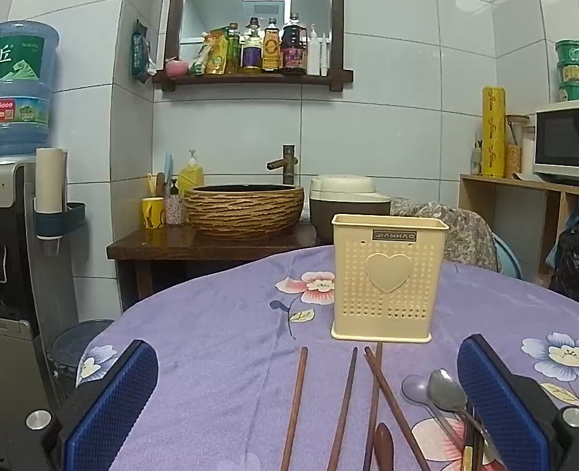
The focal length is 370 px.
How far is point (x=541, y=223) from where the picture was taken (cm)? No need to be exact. Approximately 117 cm.
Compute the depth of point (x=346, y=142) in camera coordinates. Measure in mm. It's 1430 mm away.
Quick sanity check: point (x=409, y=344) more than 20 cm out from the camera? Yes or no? Yes.
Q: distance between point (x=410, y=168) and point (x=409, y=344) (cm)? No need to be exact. It comes to 115 cm.
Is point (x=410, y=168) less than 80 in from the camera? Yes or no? Yes.
